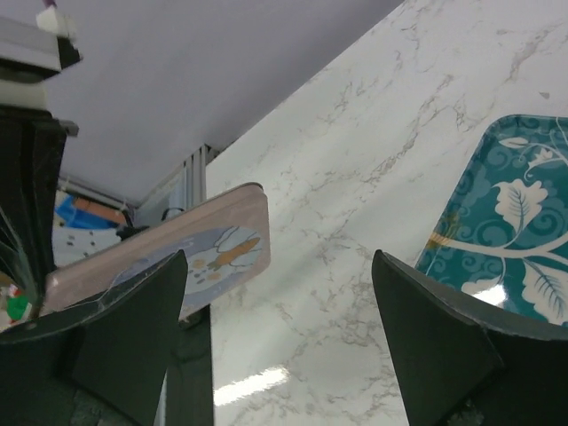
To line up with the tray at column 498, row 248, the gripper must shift right.
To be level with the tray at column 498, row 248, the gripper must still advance 10 cm.
